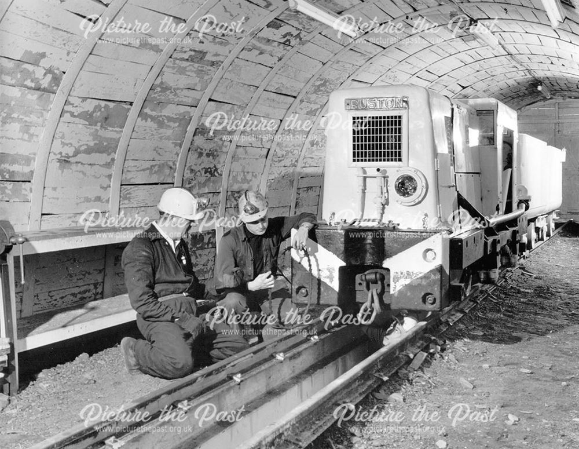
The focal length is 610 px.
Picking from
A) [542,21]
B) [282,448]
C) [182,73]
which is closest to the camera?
[282,448]

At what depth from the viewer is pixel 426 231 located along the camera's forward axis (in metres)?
5.79

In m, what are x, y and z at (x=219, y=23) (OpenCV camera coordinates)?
(-0.76, -2.18, 6.67)

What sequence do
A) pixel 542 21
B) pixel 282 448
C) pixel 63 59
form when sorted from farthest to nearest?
1. pixel 542 21
2. pixel 63 59
3. pixel 282 448

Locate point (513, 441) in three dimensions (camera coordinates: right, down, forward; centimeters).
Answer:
(150, 146, 412)

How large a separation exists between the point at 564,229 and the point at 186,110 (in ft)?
53.9

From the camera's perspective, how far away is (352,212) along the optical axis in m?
6.42

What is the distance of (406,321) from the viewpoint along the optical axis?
646cm

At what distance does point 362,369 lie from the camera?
480 centimetres

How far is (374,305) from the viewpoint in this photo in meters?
5.93

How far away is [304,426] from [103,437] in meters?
1.21

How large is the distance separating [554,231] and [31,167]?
15.5 meters

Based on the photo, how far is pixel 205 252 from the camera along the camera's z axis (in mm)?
8383

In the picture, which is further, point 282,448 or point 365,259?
point 365,259

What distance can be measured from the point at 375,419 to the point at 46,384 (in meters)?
2.93

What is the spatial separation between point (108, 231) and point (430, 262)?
10.6 ft

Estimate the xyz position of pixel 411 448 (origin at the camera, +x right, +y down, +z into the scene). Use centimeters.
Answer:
(80, 146, 402)

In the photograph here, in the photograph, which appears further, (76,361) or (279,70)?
(279,70)

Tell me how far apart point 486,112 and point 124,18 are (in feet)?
15.5

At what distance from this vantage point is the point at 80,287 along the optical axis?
6.71 metres

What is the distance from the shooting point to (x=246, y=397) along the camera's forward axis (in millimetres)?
4688

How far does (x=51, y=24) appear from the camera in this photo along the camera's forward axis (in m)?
5.07

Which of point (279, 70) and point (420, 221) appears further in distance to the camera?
point (279, 70)
